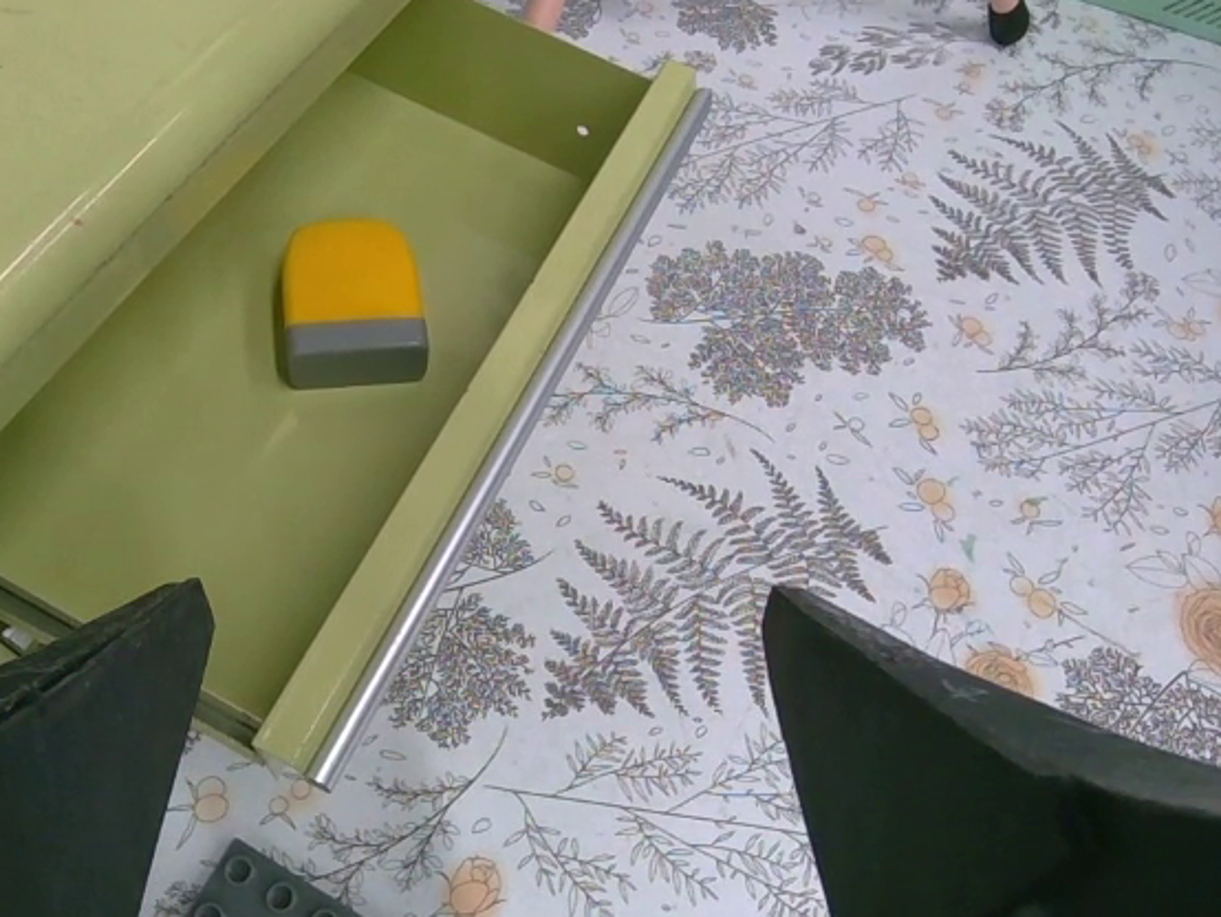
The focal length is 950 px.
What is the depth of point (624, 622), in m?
0.361
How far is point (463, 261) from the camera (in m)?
0.328
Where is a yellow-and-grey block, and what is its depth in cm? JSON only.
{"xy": [351, 274], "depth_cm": 29.6}
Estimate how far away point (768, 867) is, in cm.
32.7
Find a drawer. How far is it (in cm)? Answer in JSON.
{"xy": [177, 468], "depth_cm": 28.2}
